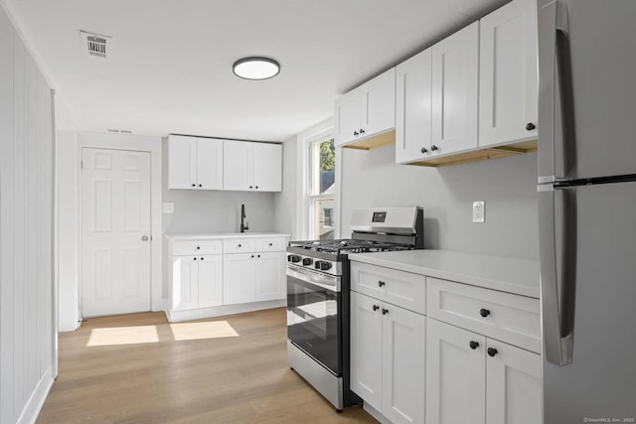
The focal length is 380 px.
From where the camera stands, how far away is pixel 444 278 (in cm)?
163

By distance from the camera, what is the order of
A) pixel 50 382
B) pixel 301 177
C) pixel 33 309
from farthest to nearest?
pixel 301 177 → pixel 50 382 → pixel 33 309

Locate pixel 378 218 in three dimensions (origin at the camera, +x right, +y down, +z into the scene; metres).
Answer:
(0.46, 0.05, 2.89)

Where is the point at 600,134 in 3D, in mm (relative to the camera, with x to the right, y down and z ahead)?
(681, -187, 918)

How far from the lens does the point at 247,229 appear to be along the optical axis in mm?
5180

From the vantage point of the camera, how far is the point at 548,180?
102 cm

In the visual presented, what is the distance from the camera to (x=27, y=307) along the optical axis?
210cm

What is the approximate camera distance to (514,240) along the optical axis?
6.56ft

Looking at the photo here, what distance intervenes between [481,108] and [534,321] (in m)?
1.03

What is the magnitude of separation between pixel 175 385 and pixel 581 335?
99.8 inches

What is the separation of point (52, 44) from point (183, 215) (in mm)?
2908

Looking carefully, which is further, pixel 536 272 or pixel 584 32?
pixel 536 272

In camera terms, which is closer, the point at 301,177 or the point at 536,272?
the point at 536,272

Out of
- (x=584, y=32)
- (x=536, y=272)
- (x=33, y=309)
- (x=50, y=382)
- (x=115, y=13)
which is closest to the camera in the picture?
(x=584, y=32)

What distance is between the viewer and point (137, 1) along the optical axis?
1.78 m

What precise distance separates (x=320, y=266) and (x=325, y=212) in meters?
1.94

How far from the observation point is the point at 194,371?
289 centimetres

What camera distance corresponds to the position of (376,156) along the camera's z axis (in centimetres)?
312

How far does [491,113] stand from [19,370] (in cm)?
266

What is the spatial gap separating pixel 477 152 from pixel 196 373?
2.47 meters

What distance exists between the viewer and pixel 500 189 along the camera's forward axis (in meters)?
2.09

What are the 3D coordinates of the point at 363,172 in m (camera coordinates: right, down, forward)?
(0.39, -0.34, 3.29)

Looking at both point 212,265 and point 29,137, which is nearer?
point 29,137
